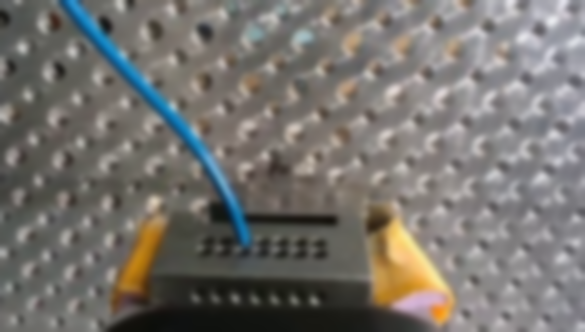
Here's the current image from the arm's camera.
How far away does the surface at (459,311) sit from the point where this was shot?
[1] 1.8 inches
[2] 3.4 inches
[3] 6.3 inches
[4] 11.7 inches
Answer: 4
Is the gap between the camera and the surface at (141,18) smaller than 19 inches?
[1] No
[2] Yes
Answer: 2
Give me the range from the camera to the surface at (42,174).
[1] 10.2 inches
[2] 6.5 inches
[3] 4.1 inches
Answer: 1
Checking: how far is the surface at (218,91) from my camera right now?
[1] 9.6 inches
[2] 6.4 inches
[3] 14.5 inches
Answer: 1
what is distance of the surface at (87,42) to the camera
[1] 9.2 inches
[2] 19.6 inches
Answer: 1
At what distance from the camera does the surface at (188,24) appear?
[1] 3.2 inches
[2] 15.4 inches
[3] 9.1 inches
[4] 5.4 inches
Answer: 3
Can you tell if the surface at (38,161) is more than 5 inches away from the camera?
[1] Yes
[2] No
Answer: 1
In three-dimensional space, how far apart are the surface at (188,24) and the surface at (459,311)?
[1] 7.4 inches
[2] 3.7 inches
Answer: 1
